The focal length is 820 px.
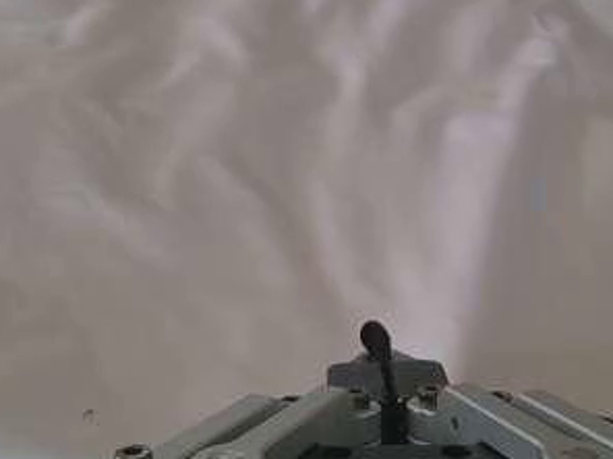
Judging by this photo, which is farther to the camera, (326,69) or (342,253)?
(326,69)

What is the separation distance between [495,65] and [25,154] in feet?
1.21

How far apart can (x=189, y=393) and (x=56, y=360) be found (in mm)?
44

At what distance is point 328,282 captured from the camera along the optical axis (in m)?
0.35

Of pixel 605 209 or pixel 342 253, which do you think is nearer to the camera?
pixel 342 253

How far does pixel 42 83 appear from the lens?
42.3 cm

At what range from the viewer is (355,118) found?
1.617 ft

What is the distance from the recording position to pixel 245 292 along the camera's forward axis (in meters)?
0.33

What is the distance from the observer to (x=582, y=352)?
1.046 ft

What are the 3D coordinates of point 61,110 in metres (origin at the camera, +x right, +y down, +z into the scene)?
(-0.121, -0.059, 0.403)

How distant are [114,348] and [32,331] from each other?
0.091 ft

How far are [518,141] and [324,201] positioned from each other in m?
0.14

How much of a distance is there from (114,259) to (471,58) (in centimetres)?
37.9

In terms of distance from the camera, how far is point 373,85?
1.790 feet

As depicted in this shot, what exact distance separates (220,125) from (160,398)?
0.21m

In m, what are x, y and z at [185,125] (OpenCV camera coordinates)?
(-0.064, -0.056, 0.436)

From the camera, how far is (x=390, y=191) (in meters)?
0.42

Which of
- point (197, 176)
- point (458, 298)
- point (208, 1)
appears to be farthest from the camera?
point (208, 1)

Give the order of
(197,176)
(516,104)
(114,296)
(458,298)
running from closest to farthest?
1. (114,296)
2. (458,298)
3. (197,176)
4. (516,104)

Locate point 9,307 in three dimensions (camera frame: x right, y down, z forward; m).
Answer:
(-0.102, 0.026, 0.284)

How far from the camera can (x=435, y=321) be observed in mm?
328

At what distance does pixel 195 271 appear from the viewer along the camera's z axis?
1.102 feet
